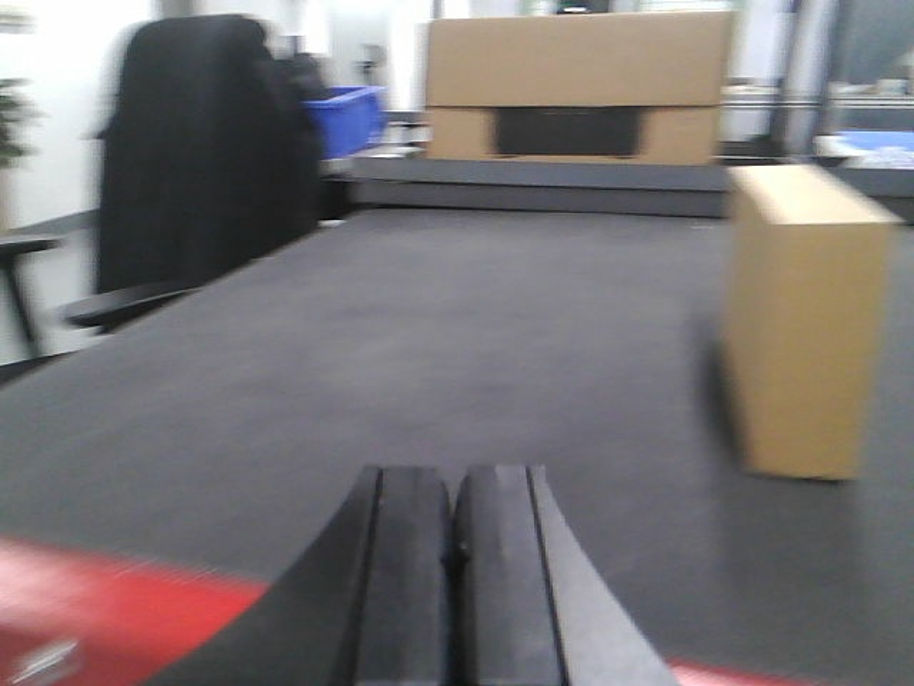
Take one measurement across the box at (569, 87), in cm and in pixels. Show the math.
Physical span: about 46.8 cm
Opposite edges: (427, 87), (720, 87)
Span in the image = 720 - 427 = 293 px
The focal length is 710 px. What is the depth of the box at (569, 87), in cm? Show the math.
Depth = focal length * physical span / span in the image = 710 * 46.8 / 293 = 113.4 cm
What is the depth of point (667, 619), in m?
0.315
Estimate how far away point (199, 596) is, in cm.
31.6
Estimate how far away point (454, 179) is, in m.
1.161
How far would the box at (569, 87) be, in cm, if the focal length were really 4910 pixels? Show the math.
Depth = focal length * physical span / span in the image = 4910 * 46.8 / 293 = 784.3 cm
